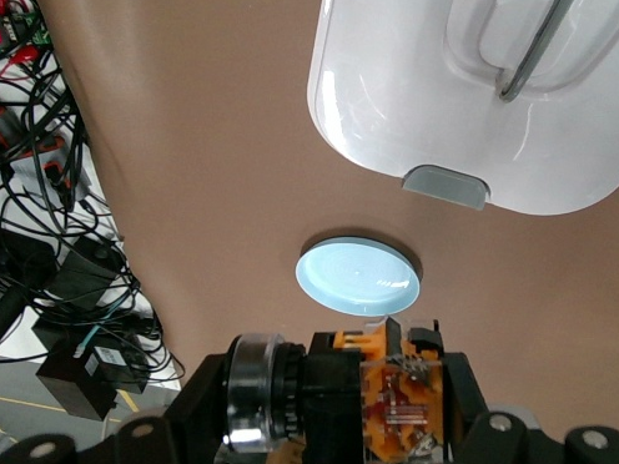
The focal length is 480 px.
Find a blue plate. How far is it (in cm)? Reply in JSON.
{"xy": [360, 277], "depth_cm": 71.3}
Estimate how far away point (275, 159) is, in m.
0.585
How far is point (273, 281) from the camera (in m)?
0.771
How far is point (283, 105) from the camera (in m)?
0.526
